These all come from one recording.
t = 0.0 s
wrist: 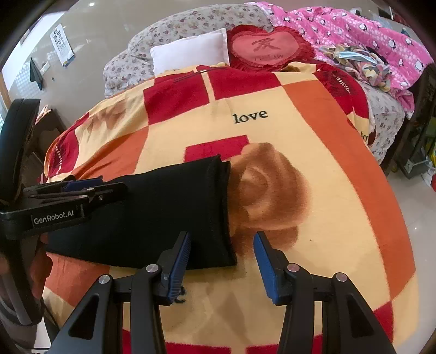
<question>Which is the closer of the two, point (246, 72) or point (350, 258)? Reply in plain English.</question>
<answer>Point (350, 258) is closer to the camera.</answer>
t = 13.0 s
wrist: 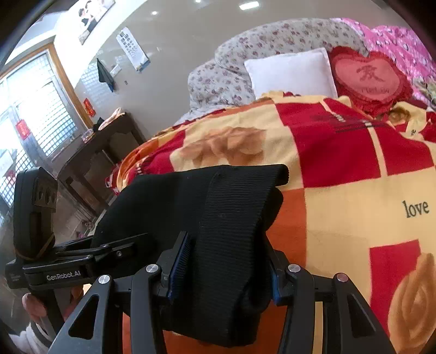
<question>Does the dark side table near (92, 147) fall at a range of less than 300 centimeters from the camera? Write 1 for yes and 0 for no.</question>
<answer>1</answer>
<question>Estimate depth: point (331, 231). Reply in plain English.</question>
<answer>I'd estimate 16.5 centimeters.</answer>
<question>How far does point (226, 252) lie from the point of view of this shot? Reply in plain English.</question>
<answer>Estimated at 9.5 centimeters.</answer>
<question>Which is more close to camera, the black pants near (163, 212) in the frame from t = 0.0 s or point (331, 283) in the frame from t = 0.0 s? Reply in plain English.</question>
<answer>Point (331, 283) in the frame from t = 0.0 s is closest.</answer>
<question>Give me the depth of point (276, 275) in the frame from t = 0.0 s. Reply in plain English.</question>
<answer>About 7.2 centimeters.</answer>
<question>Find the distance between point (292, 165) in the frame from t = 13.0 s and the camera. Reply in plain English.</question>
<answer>Close to 22.4 centimeters.</answer>
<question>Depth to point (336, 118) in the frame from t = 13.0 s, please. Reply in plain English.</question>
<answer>Close to 26.3 centimeters.</answer>
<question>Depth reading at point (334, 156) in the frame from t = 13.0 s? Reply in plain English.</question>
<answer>Maybe 19.4 centimeters.</answer>
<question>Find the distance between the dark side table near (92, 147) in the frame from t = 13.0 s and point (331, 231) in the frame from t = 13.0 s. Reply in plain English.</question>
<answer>Roughly 170.7 centimeters in a straight line.</answer>
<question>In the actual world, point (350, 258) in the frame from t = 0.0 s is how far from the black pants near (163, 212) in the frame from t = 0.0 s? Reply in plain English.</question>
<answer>About 16.7 centimeters, straight-line.</answer>
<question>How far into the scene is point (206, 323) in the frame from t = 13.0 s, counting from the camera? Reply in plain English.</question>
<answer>Somewhere near 7.7 centimeters.</answer>
